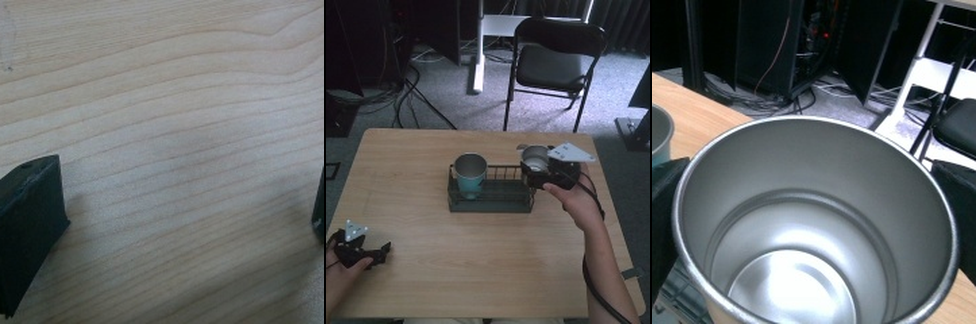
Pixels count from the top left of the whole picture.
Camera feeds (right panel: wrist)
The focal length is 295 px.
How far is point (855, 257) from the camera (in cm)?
11.7
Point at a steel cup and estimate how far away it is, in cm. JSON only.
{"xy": [817, 223], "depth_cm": 12.5}
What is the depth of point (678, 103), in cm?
53.1
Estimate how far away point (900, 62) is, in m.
1.852
